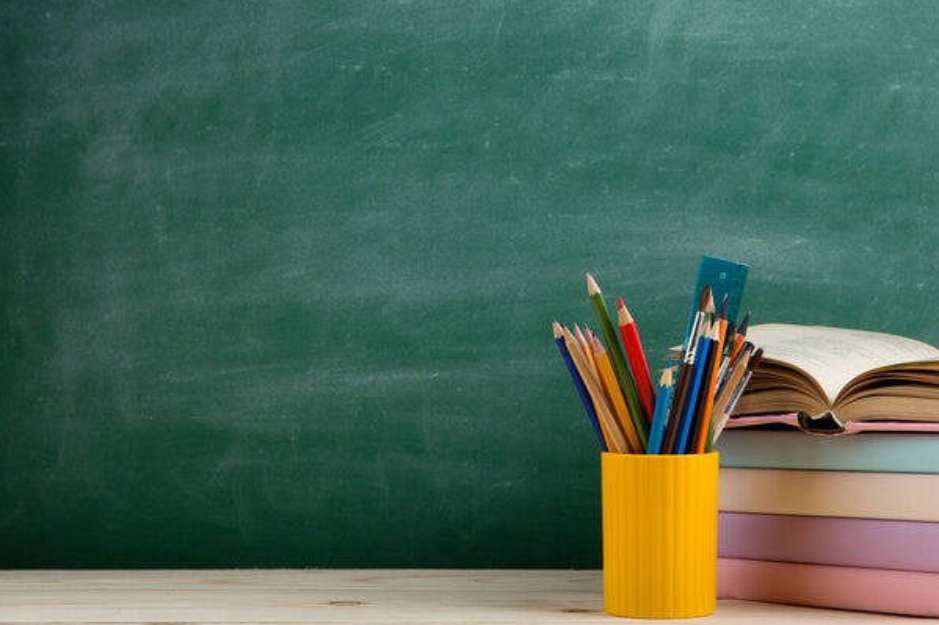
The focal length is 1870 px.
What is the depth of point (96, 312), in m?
1.378
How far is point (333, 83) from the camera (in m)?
1.393
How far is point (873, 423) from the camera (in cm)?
110.3
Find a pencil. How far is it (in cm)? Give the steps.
Pixel: (618, 361)
Edge pixels: (588, 273), (646, 440)
Span in pixels = sqrt((646 - 588)^2 + (440 - 273)^2) = 177 px
True span: about 10.6 cm
Distance from the camera = focal length * true span / span in pixels = 1870 * 10.6 / 177 = 112.0 cm
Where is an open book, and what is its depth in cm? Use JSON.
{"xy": [933, 381], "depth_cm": 109.9}
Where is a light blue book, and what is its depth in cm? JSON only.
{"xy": [899, 450], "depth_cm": 110.1}
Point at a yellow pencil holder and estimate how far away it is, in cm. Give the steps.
Pixel: (659, 534)
Edge pixels: (657, 455), (660, 616)
Span in pixels = sqrt((660 - 657)^2 + (616 - 455)^2) = 161 px
True span: about 9.5 cm
Distance from the camera = focal length * true span / span in pixels = 1870 * 9.5 / 161 = 110.3 cm
